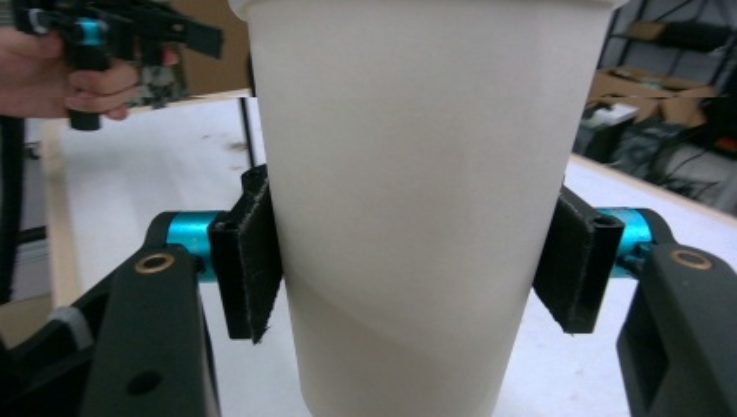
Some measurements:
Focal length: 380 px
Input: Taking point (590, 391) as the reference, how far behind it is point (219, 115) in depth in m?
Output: About 0.328m.
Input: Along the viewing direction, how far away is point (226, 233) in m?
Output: About 0.067m.
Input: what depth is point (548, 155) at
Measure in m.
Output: About 0.057m.
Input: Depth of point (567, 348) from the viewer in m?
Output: About 0.232m.
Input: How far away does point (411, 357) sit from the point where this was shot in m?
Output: About 0.069m.
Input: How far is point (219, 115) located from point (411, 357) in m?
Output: About 0.538m.
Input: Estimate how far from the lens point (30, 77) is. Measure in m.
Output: About 0.299m.
